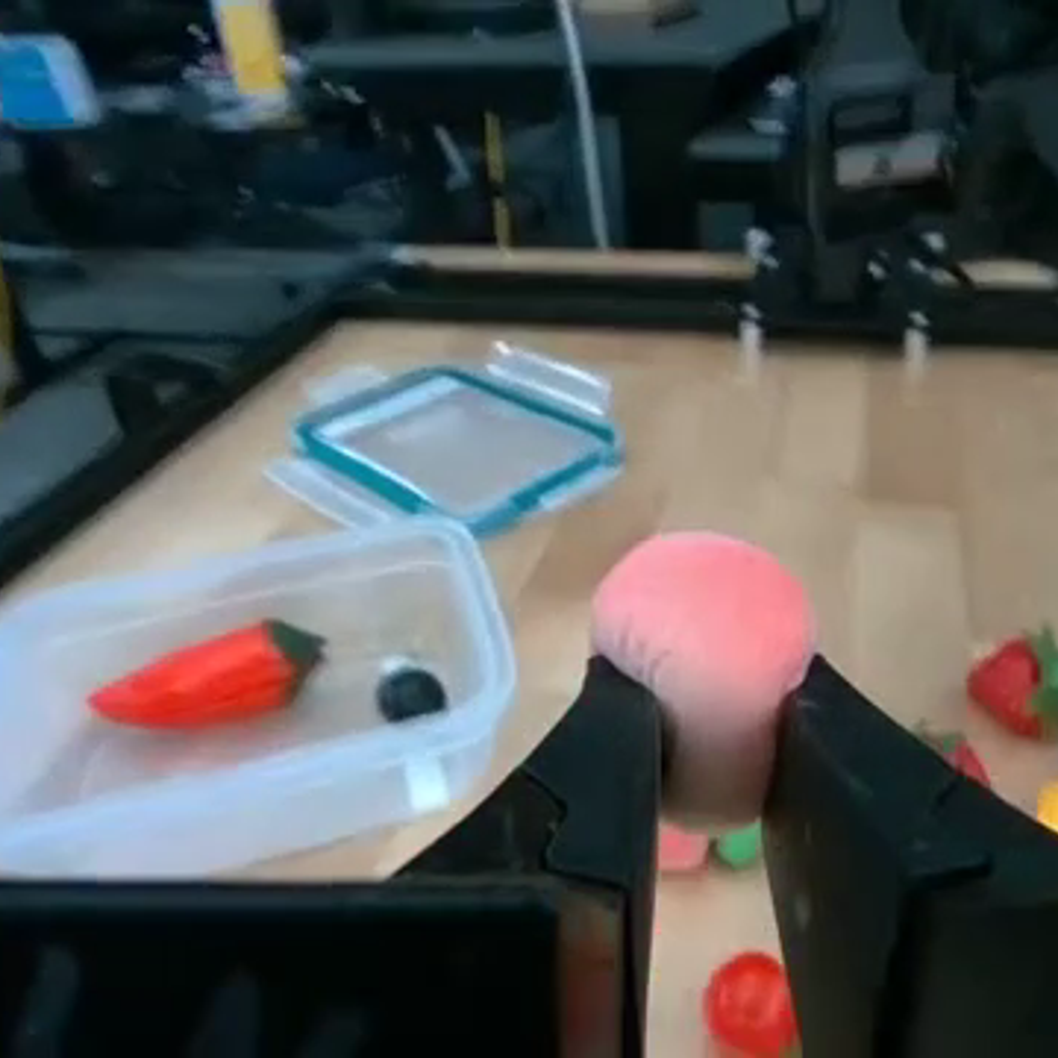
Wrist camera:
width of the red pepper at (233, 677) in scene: 30 mm
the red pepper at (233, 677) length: 79 mm
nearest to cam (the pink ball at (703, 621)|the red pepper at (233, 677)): the pink ball
